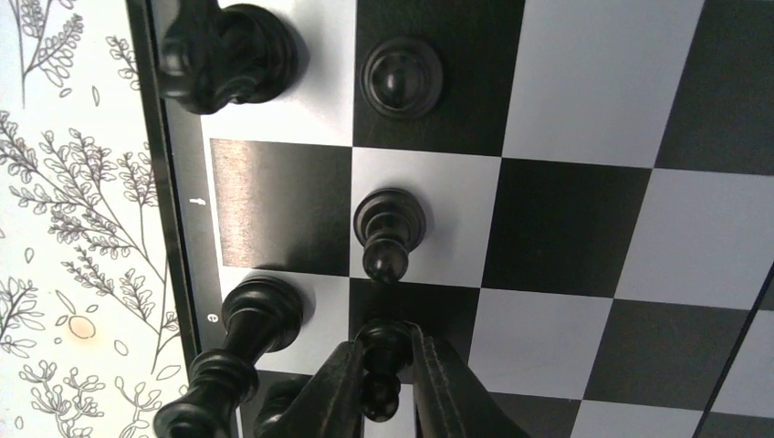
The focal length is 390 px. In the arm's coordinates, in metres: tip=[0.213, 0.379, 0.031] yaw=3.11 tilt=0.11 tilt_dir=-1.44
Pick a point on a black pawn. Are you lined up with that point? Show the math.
Black pawn: at (385, 340)
Going straight down, the gripper lands at: (396, 361)
Gap right in the image ≈ -0.003 m
Gap up in the image ≈ 0.006 m
Image right, in the arm's axes = (cos(yaw), sin(yaw)) = (cos(3.11), sin(3.11)) = (-1.000, 0.032)
Image up, in the arm's axes = (-sin(yaw), cos(yaw)) = (-0.032, -1.000)
Move = gap right · image right + gap up · image up = -0.003 · (-1.000, 0.032) + 0.006 · (-0.032, -1.000) = (0.003, -0.006) m
New position = tip + move = (0.213, 0.379) + (0.003, -0.006) = (0.216, 0.373) m
Distance to move = √(0.003² + (-0.006)²) = 0.007 m
Lined up (within 0.02 m)? 0.007 < 0.02, so yes
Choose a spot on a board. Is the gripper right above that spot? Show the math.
Board: at (566, 229)
Going straight down, the gripper lands at: (396, 361)
Gap right in the image ≈ 0.038 m
Gap up in the image ≈ 0.032 m
Image right, in the arm's axes = (cos(yaw), sin(yaw)) = (cos(3.11), sin(3.11)) = (-1.000, 0.032)
Image up, in the arm's axes = (-sin(yaw), cos(yaw)) = (-0.032, -1.000)
Move = gap right · image right + gap up · image up = 0.038 · (-1.000, 0.032) + 0.032 · (-0.032, -1.000) = (-0.039, -0.031) m
New position = tip + move = (0.213, 0.379) + (-0.039, -0.031) = (0.174, 0.348) m
Distance to move = √((-0.039)² + (-0.031)²) = 0.050 m
Lined up (within 0.02 m)? 0.050 ≥ 0.02, so no
